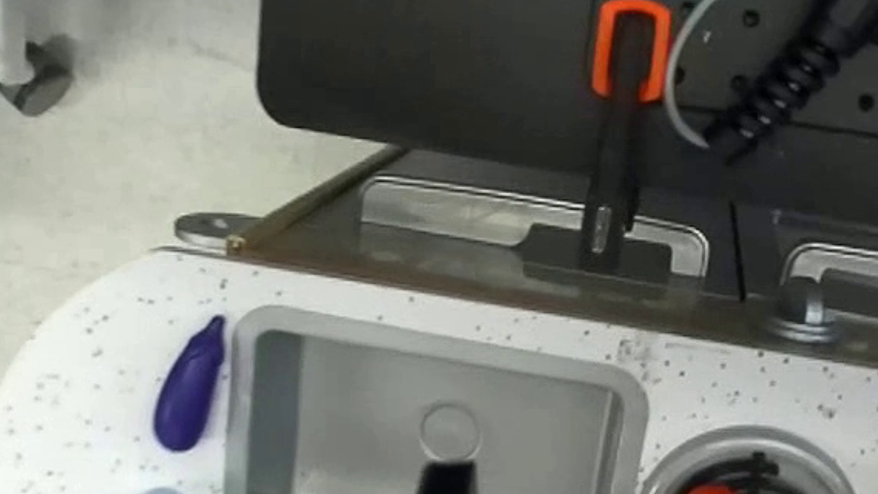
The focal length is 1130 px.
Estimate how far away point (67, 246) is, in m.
1.266
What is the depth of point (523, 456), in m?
0.746
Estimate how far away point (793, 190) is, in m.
0.476
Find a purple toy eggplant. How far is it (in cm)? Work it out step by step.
Pixel: (182, 412)
Opposite edges: (172, 449), (202, 329)
Apparent size = √((202 - 172)² + (449 - 329)²) = 124 px
Real size ≈ 7.4 cm
Distance from the camera = focal length · real size / apparent size = 1130 · 7.4 / 124 = 67.4 cm
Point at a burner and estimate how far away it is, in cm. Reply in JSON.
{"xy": [792, 490], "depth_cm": 66.1}
